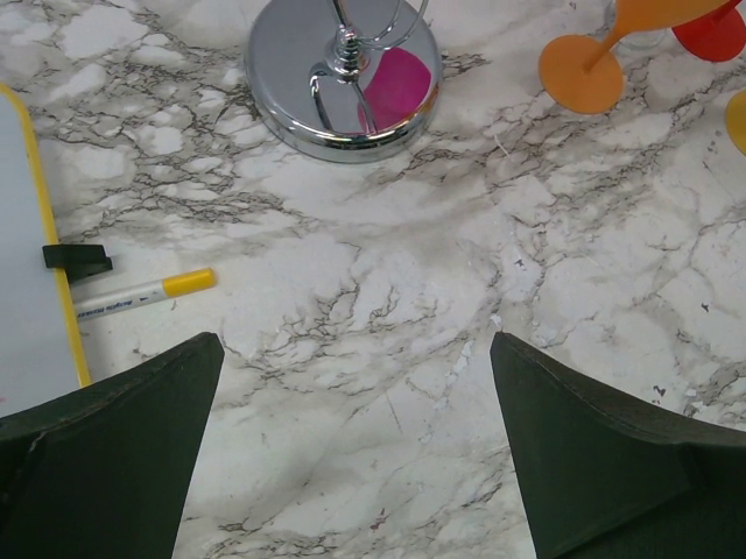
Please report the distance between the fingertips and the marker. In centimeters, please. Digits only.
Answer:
19.3
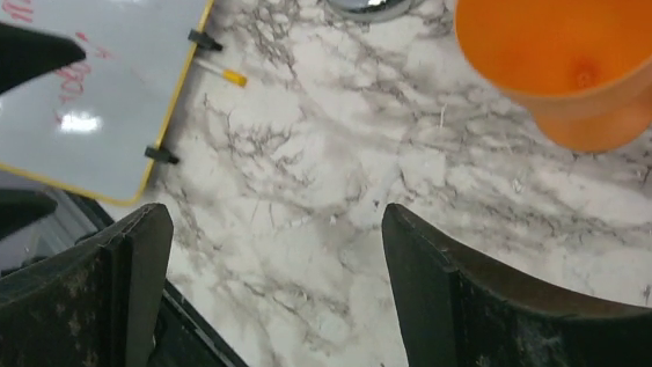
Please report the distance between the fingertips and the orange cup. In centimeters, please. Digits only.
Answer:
19.4
